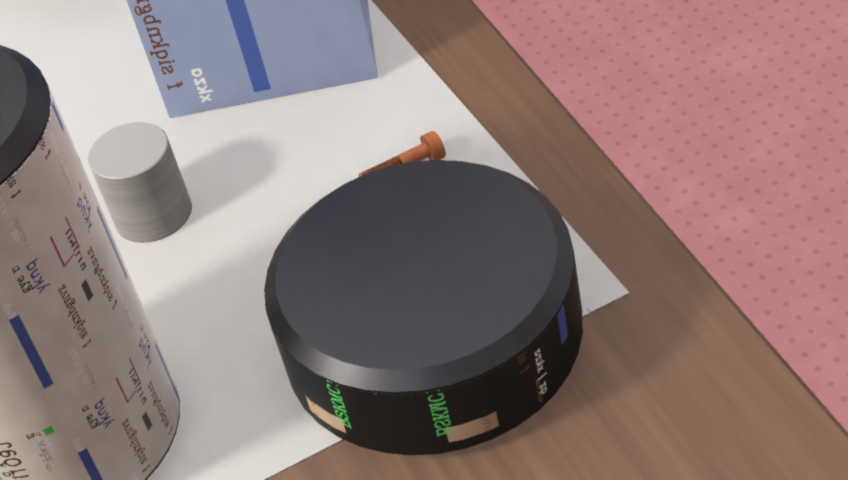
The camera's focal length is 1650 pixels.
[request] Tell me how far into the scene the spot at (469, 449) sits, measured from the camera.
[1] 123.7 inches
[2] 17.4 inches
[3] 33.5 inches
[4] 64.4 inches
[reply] 2
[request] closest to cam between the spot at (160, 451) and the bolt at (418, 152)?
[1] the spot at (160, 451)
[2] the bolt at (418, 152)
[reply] 1
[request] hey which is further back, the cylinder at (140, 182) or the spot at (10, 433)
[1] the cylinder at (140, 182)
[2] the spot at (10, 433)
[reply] 1
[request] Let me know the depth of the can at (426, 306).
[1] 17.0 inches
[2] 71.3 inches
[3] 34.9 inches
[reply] 1
